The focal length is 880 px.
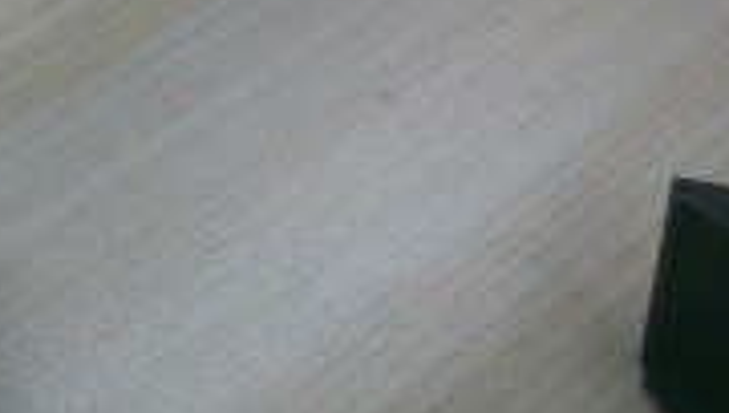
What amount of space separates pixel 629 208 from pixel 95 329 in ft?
0.23

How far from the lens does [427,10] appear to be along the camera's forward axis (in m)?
0.13

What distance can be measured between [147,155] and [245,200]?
14mm

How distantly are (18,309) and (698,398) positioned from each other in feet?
0.24

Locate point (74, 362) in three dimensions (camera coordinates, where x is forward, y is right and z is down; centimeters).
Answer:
(9.9, -3.4, 1.8)

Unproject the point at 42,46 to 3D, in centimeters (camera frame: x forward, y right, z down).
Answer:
(11.6, -4.5, -2.2)

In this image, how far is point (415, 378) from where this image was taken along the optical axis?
0.10 metres

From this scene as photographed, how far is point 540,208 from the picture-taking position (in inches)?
4.62

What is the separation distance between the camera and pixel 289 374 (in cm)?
10.3

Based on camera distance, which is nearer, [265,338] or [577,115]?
[265,338]

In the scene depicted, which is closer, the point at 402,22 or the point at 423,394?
the point at 423,394

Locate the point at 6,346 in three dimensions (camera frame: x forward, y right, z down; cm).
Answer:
(9.8, -4.2, 1.6)

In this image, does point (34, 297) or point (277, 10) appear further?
point (277, 10)

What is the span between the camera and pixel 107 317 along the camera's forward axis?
102mm

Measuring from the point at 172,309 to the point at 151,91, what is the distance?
0.103ft

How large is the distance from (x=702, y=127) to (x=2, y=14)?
9.8 centimetres

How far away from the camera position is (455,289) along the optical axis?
0.362 feet

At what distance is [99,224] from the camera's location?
0.11 m

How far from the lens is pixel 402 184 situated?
4.56 inches

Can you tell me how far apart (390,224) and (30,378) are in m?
0.05

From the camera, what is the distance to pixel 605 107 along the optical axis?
126mm
